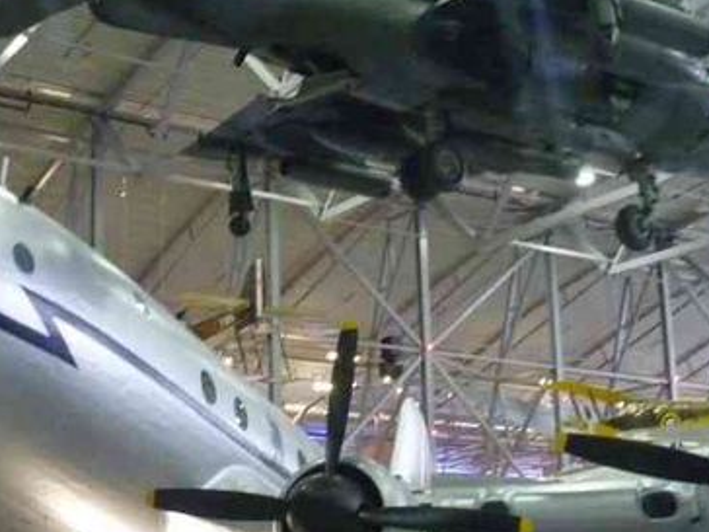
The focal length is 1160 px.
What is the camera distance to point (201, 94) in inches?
1000

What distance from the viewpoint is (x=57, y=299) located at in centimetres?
1007

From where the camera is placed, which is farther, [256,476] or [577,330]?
[577,330]

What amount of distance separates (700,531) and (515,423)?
3390 cm

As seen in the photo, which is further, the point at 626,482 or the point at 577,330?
the point at 577,330

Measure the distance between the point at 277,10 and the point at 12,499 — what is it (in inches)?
275

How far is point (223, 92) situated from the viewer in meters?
25.4

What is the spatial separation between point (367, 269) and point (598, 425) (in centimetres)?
1076

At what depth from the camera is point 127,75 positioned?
2469 centimetres

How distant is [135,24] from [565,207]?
59.4 ft

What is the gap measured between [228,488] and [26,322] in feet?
9.96

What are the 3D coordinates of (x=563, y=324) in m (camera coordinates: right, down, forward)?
(7.14, 2.06, 40.83)

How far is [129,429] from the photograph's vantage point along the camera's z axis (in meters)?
10.5

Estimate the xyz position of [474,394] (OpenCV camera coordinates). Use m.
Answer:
(4.42, 4.81, 43.52)

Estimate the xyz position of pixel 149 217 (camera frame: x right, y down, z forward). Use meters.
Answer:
(-5.58, -1.33, 31.21)

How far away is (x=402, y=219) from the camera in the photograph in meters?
33.2

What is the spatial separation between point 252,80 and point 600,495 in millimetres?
16195

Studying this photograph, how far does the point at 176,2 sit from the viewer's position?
13975mm

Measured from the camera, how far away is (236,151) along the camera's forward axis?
1746 cm

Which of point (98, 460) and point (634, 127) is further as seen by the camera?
point (634, 127)

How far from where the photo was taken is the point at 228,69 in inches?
973

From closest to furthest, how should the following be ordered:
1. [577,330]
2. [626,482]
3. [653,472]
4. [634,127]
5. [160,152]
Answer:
[653,472], [626,482], [634,127], [160,152], [577,330]

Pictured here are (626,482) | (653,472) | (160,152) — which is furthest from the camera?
(160,152)
